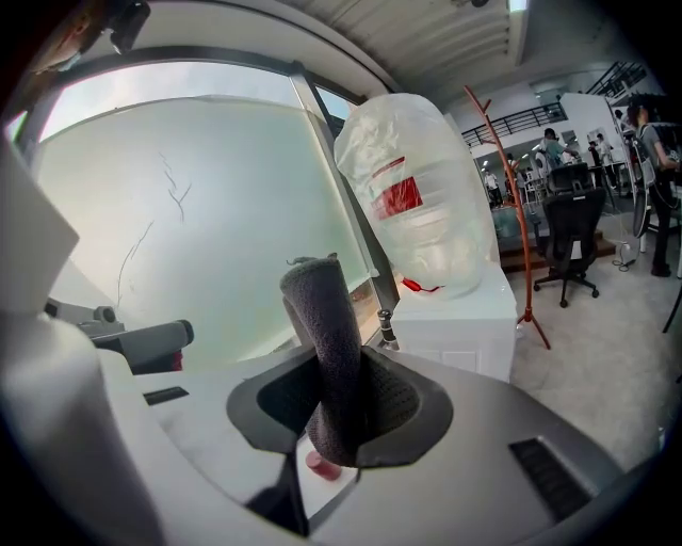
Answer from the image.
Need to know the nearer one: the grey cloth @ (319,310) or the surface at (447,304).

The grey cloth @ (319,310).

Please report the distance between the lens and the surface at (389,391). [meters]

About 0.068 meters.

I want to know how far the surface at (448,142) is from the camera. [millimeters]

About 223 millimeters.

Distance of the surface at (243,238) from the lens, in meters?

About 0.567 meters.

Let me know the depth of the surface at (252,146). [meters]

About 0.602 meters.

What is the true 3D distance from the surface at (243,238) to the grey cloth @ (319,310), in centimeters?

About 62.5 centimeters.

